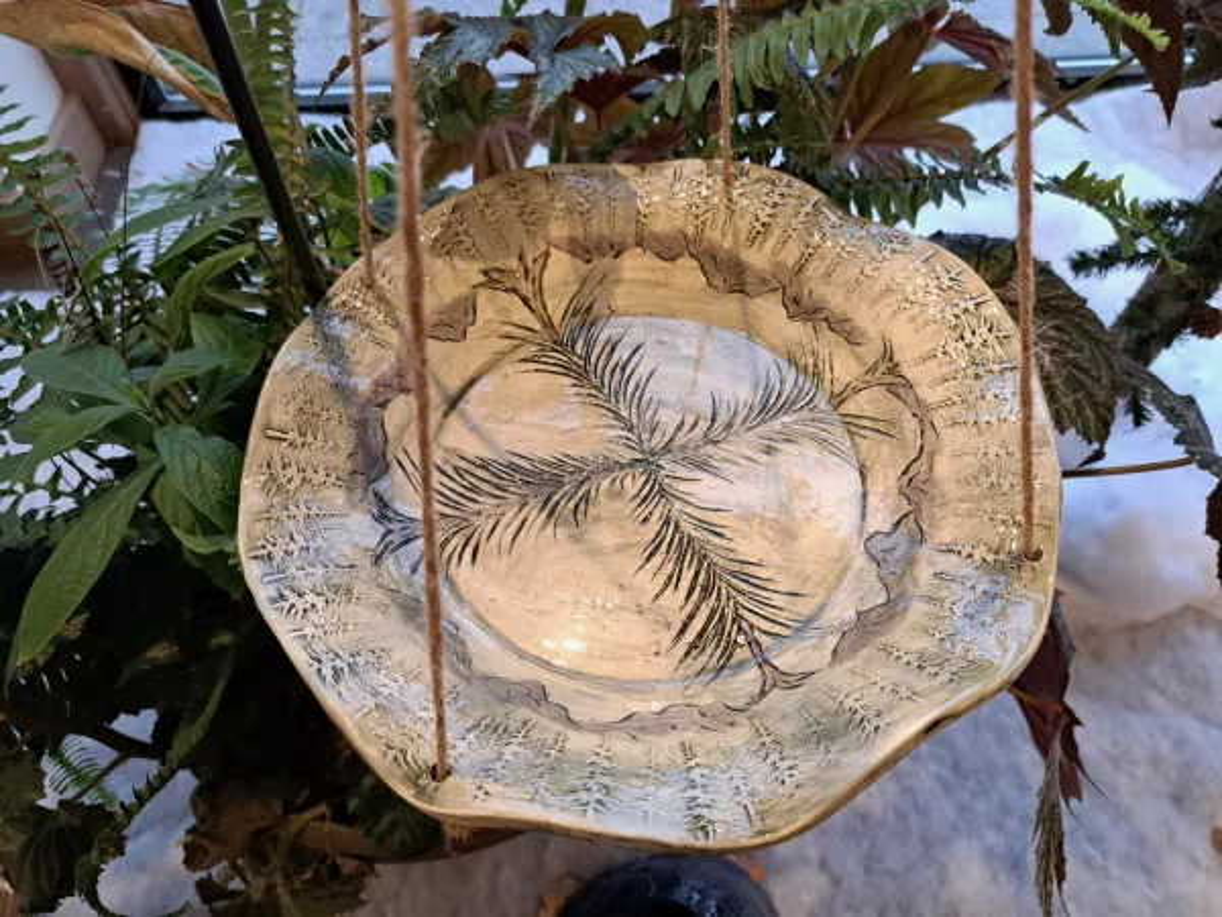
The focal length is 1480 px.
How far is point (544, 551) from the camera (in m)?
0.55
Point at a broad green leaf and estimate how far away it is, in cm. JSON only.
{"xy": [76, 565], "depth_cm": 51.1}
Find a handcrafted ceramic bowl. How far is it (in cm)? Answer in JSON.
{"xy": [656, 506], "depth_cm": 56.0}
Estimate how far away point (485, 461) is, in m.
0.57
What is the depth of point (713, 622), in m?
0.53
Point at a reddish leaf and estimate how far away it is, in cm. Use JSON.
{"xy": [1051, 702], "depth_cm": 61.2}
